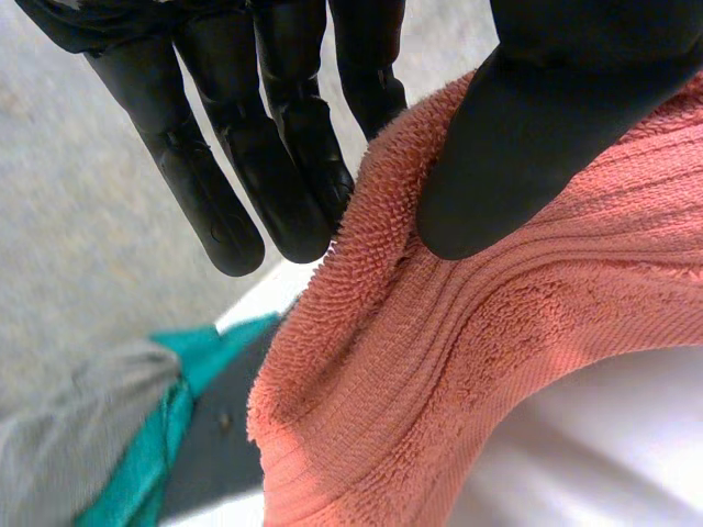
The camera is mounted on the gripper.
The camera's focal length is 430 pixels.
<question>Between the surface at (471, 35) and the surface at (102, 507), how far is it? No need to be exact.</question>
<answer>0.90 m</answer>
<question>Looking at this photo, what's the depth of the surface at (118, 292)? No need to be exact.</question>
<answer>0.64 m</answer>
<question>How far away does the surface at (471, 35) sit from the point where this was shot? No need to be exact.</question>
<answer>0.81 m</answer>
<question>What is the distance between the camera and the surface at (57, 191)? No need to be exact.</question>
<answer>0.58 m</answer>
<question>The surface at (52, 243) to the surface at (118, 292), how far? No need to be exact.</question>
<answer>0.11 m</answer>
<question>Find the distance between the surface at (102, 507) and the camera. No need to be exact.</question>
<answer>0.38 m</answer>
